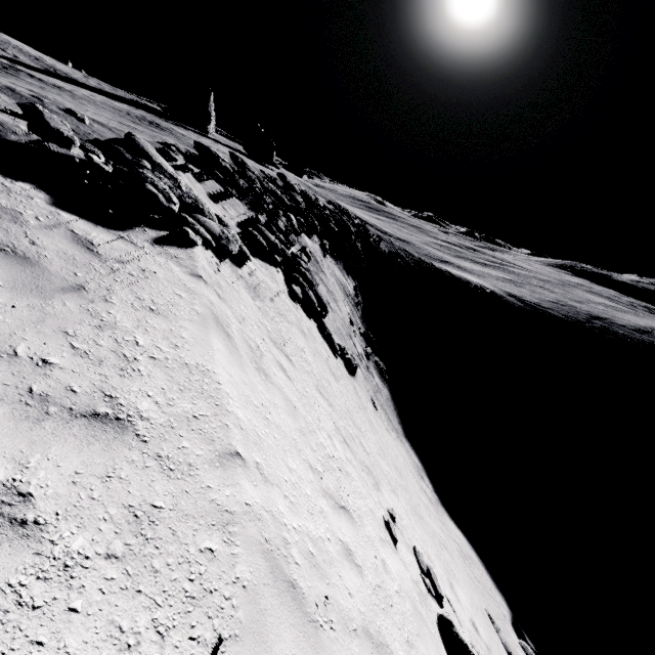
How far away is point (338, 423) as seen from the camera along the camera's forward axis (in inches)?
402

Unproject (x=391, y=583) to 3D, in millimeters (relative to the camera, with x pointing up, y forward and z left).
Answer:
(-5003, 6391, -1248)

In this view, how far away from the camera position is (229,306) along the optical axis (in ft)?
24.4

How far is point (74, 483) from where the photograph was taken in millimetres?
2730

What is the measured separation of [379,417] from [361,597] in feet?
42.9

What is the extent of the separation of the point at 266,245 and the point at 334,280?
9.56 meters

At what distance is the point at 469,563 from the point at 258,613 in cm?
1854

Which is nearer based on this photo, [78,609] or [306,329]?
[78,609]

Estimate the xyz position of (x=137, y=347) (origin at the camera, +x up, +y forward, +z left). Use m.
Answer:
(-0.26, 4.30, 2.50)

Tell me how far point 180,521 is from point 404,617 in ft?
17.7

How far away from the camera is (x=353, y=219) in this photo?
3525 centimetres

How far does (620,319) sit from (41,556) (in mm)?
92603

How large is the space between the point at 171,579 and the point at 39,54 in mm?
64194

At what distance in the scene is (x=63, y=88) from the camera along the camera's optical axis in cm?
2377

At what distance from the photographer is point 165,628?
2.41m

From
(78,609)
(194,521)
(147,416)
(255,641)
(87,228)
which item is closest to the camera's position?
(78,609)

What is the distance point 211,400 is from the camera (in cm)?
446

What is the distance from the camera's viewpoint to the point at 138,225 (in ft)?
22.9

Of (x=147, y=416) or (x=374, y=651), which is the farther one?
(x=374, y=651)

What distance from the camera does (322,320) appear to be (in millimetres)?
15781

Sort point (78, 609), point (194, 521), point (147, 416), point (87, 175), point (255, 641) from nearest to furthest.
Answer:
point (78, 609), point (255, 641), point (194, 521), point (147, 416), point (87, 175)

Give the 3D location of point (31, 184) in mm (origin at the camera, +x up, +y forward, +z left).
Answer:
(2454, 5629, 5092)

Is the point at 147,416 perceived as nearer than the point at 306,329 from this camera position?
Yes
